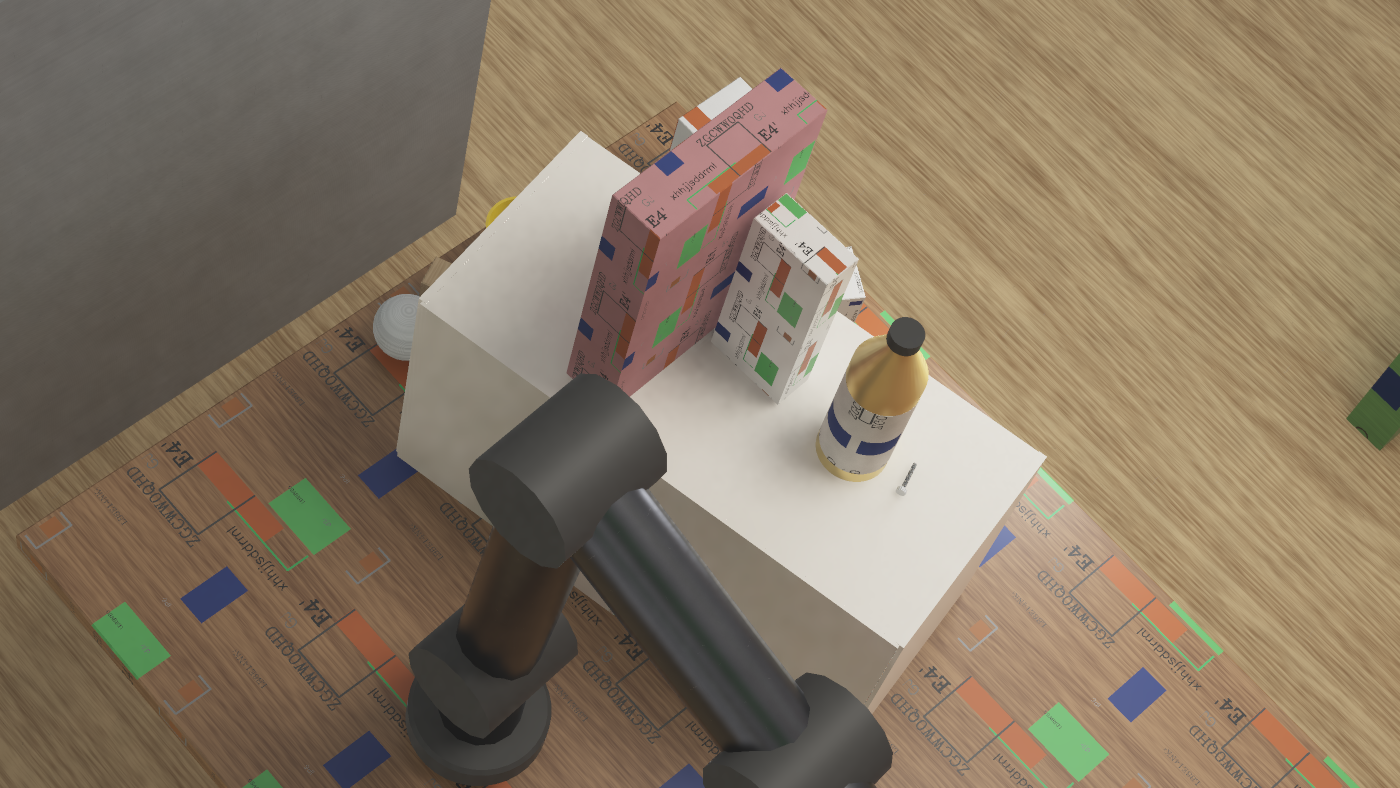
If I drew a straight line from pixel column 983, row 148 to the bottle at column 874, row 402, how long would it be in metres? No need to be exact. Leave out the unit. 1.5
Taking pixel column 566, row 588 as the reference, how far behind it is pixel column 983, row 148 in depth in metres? No need to be exact. Leave out the unit. 1.6
Kindly provide the distance between pixel column 934, row 410 and the box at column 783, row 298. Report lengths in metres. No need to be exact. Leave out the unit. 0.2
Where along the depth axis is the box at column 783, row 298, counting from the camera in metres? No need to be exact. Leave out the unit. 2.2
In terms of distance from the camera, does pixel column 934, row 410 exceed pixel column 721, row 676? Write 1 for yes and 0 for no. 1
What's the camera depth reading for the bottle at column 874, row 402 in metres? No need to be exact. Leave out the unit. 2.1
What depth would a depth sensor at the camera report for pixel column 948, row 631 in metres? No need to be exact. Leave out the unit. 2.5
Distance of pixel column 502, row 775 from the lens in metres? No need to be exact. Leave out the unit. 2.4
